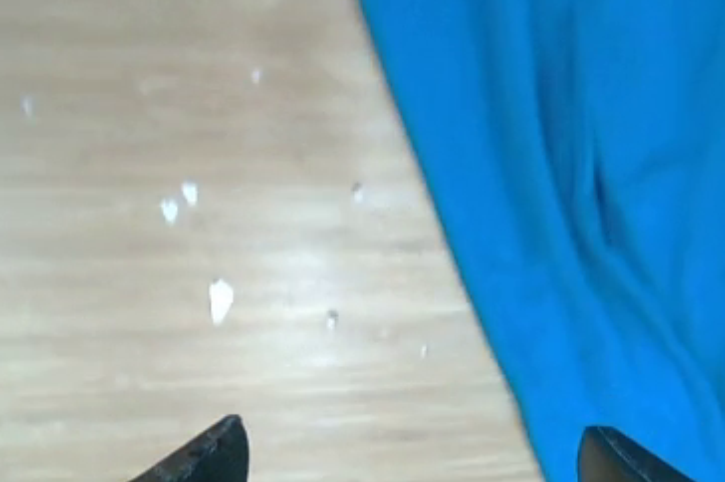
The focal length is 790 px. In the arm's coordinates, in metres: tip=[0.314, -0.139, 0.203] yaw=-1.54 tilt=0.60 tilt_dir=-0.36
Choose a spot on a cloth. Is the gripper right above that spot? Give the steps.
Cloth: at (614, 44)
Where the gripper would land: (306, 239)
Error right in the image ≈ 0.124 m
Error up in the image ≈ 0.076 m
Image right, in the arm's axes = (cos(yaw), sin(yaw)) = (cos(-1.54), sin(-1.54)) = (0.031, -1.000)
Image up, in the arm's axes = (-sin(yaw), cos(yaw)) = (1.000, 0.031)
Move = error right * image right + error up * image up = 0.124 * (0.031, -1.000) + 0.076 * (1.000, 0.031) = (0.080, -0.122) m
New position = tip + move = (0.314, -0.139) + (0.080, -0.122) = (0.394, -0.261) m
Distance to move = sqrt(0.080^2 + (-0.122)^2) = 0.146 m
Lined up (within 0.02 m)? 0.146 >= 0.02, so no
